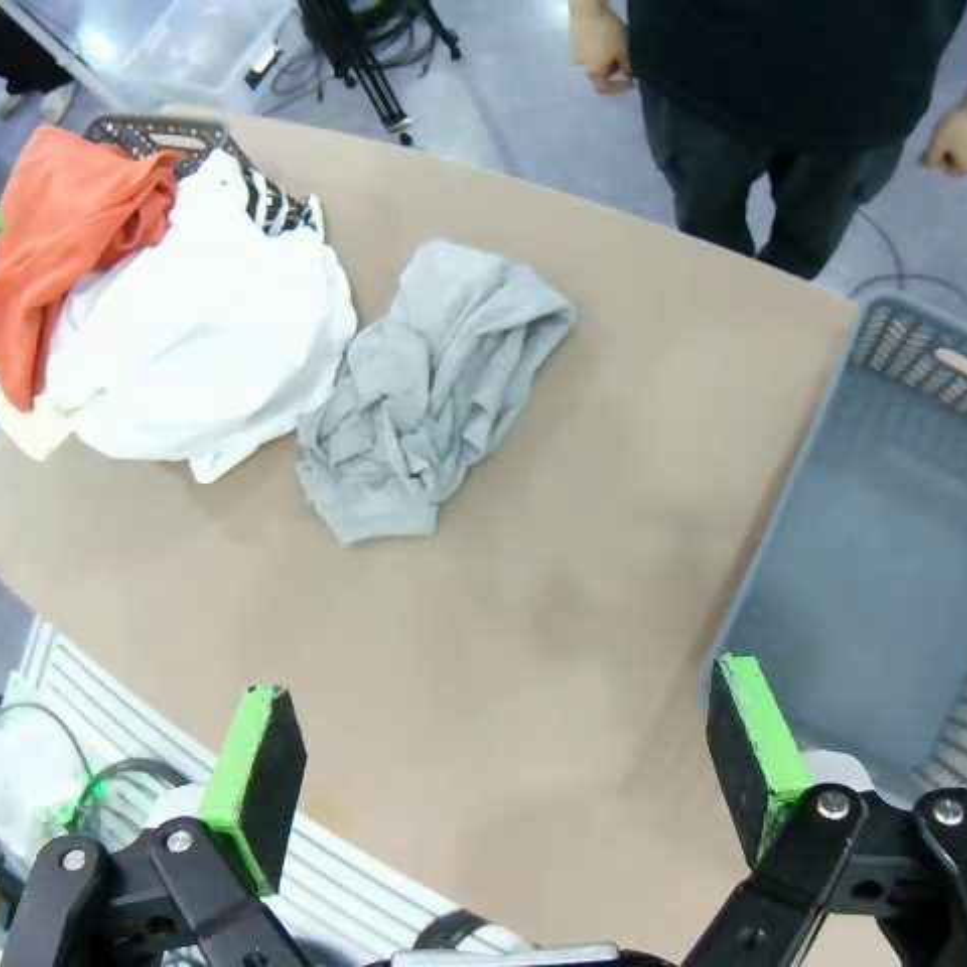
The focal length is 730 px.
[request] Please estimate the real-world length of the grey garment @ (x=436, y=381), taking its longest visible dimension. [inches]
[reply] approximately 10.4 in
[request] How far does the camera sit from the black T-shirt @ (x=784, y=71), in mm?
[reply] approximately 580 mm
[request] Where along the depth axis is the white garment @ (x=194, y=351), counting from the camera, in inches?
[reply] approximately 20.3 in
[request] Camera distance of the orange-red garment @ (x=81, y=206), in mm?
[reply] approximately 485 mm
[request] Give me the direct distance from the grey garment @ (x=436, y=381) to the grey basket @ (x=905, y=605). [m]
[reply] approximately 0.407 m
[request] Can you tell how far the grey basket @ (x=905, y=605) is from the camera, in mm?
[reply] approximately 523 mm
